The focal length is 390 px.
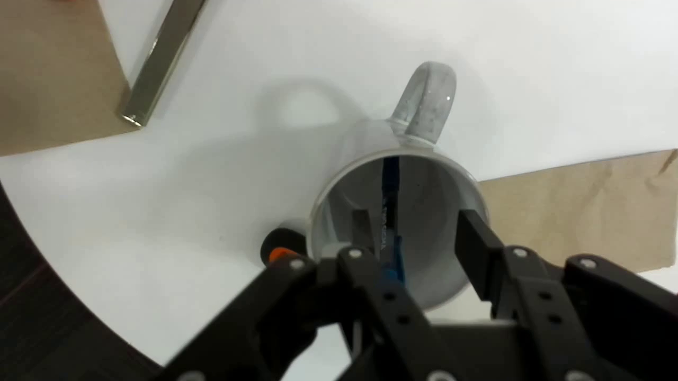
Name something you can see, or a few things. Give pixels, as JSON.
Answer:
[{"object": "light grey mug", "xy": [431, 209]}, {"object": "pen", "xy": [390, 203]}]

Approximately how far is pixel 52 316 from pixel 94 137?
1.182 metres

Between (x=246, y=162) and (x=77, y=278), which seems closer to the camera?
(x=246, y=162)

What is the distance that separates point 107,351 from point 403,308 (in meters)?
1.420

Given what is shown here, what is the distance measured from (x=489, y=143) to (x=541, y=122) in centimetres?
4.2

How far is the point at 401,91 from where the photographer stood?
0.937 ft

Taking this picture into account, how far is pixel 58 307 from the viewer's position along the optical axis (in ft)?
3.768

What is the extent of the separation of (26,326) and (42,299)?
0.113 m

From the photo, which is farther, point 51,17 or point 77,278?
point 77,278

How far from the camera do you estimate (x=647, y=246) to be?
13.26 inches

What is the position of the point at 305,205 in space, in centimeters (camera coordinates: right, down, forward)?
(-3.0, 1.0, 31.0)

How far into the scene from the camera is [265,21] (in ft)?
0.873

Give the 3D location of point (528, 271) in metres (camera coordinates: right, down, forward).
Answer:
(0.055, 0.023, 0.115)

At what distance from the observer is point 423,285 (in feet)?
0.715

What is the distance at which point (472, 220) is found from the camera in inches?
6.00

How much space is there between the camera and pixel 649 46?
0.284 m

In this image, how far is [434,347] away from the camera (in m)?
0.077
